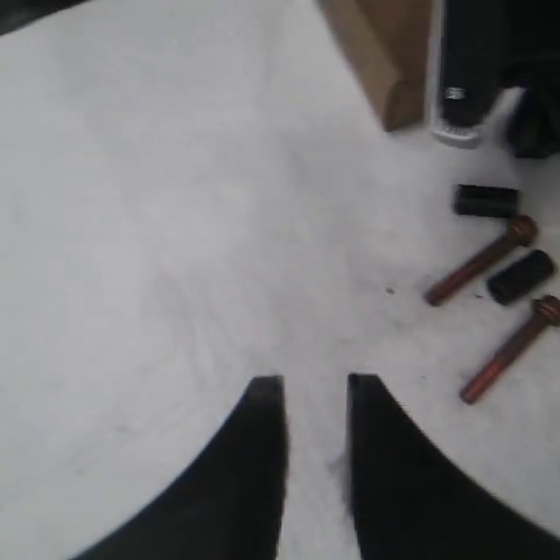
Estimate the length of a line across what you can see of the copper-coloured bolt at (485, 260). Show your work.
Physical size ≈ 7.3 cm
Endpoints: (434, 304), (533, 221)
Size in pixels = sqrt((533 - 434)^2 + (304 - 221)^2) = 129 px
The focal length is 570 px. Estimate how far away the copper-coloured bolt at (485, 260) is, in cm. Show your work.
Distance from the camera = focal length * physical size / size in pixels = 570 * 7.3 / 129 = 32.3 cm
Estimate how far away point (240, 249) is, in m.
0.341
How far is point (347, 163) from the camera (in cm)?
35.6
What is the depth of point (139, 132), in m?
0.370
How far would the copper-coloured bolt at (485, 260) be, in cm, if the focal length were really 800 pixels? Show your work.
Distance from the camera = focal length * physical size / size in pixels = 800 * 7.3 / 129 = 45.3 cm
